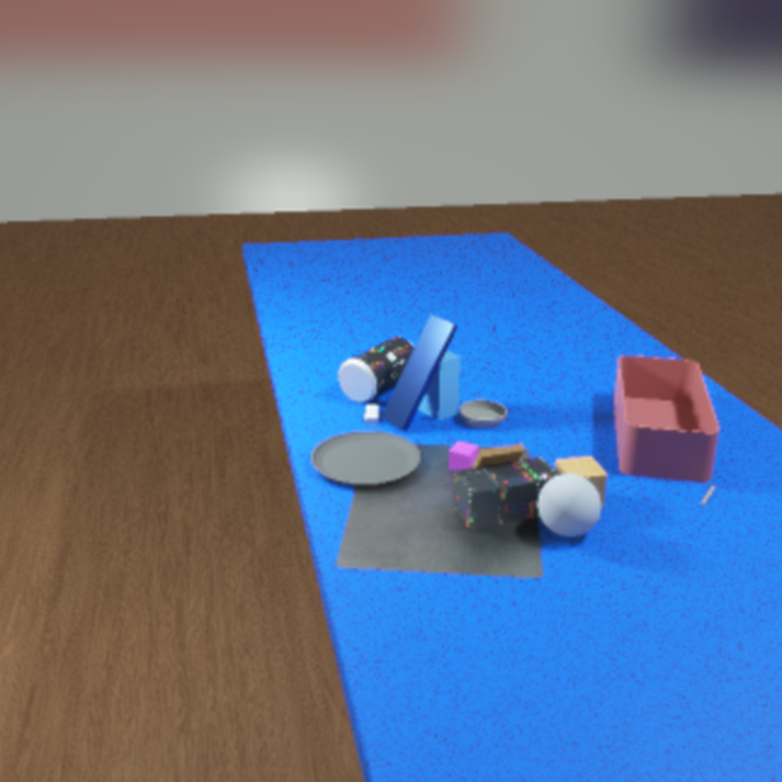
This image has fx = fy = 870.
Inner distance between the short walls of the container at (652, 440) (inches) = 9.2 inches
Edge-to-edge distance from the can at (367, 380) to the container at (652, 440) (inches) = 11.5 inches
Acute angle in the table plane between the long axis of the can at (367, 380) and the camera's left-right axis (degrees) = 56 degrees
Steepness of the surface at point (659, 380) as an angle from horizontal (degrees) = 90 degrees
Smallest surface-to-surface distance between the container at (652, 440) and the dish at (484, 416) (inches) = 5.9 inches
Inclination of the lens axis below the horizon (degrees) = 24 degrees
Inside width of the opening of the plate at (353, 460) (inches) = 5.2 inches
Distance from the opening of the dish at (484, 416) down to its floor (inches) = 0.5 inches
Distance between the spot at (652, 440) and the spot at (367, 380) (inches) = 15.7 inches
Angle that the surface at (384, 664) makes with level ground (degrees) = 0 degrees
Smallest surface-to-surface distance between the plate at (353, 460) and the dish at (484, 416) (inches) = 3.9 inches
